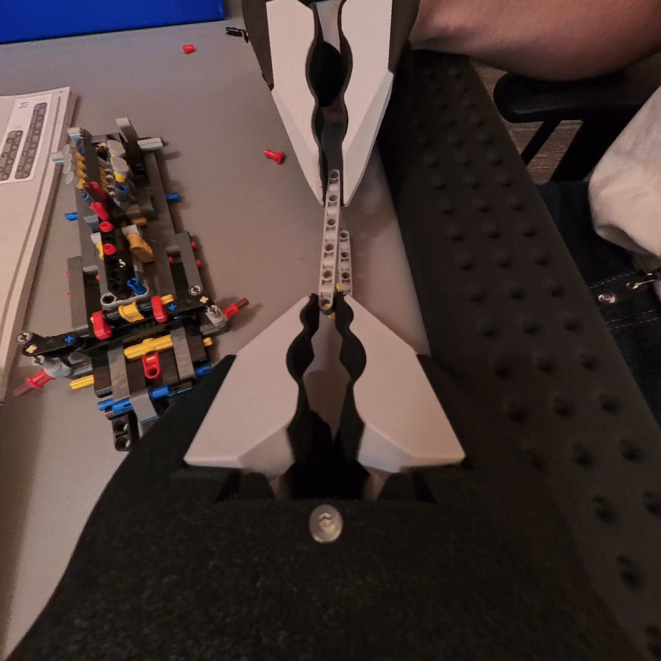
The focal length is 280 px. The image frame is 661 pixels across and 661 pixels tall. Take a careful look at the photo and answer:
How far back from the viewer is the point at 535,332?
5.93 inches

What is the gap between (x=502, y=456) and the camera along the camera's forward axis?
65 millimetres

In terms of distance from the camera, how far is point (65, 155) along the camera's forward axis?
0.167 m

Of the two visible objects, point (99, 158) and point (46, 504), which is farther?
point (99, 158)

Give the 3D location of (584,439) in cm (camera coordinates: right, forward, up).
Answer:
(11.9, 13.0, -5.1)

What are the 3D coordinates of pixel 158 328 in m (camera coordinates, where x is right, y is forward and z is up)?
(-0.094, 0.151, 0.001)

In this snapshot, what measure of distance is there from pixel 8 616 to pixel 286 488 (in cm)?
12.4

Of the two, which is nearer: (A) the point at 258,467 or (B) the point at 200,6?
(A) the point at 258,467

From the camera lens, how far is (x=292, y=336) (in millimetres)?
105

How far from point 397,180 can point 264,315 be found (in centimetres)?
13.9

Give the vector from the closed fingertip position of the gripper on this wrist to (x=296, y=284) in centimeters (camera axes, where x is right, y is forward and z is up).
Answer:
(-2.2, 2.9, 1.6)

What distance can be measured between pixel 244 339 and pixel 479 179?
0.631ft

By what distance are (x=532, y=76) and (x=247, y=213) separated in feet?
1.051

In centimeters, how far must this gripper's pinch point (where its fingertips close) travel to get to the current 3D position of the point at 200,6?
37.1

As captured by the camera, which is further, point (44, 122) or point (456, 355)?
point (44, 122)

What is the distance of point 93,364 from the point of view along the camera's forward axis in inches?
5.81

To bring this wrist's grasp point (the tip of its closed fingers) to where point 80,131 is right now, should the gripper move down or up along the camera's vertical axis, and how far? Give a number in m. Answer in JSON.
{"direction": "up", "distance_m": 0.121}

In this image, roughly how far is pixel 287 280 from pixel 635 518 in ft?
0.675

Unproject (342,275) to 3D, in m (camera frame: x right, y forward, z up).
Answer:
(0.008, 0.181, 0.036)

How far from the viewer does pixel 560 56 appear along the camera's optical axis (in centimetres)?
25.0

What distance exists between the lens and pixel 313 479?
5.49 inches

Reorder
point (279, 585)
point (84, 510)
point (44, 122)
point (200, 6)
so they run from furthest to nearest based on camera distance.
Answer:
1. point (200, 6)
2. point (44, 122)
3. point (84, 510)
4. point (279, 585)

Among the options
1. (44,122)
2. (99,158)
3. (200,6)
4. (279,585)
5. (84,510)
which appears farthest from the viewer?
(200,6)

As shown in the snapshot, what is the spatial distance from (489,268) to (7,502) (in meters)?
0.279

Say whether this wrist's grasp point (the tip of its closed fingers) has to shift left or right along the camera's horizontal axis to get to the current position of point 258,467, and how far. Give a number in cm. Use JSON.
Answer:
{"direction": "left", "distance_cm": 1.7}

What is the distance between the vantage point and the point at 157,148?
21.1 cm

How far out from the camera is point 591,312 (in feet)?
0.512
